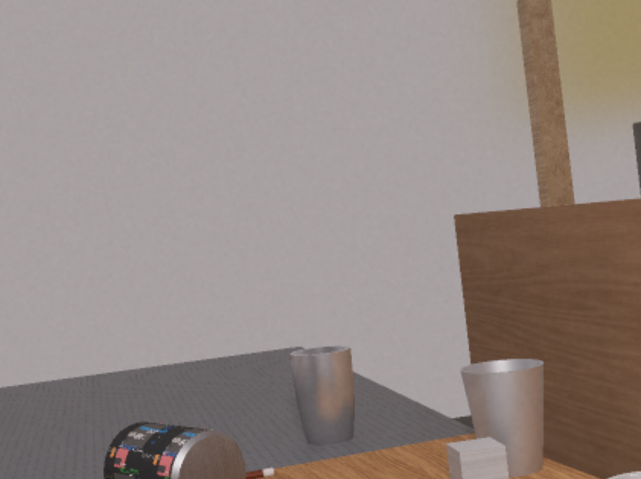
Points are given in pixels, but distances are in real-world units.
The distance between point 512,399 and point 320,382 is 27 cm.
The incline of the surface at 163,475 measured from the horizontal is 76 degrees.
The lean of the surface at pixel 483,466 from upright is 0 degrees.
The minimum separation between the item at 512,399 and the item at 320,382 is 19 cm.
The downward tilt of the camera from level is 1 degree.
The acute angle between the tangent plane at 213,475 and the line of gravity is 0 degrees.
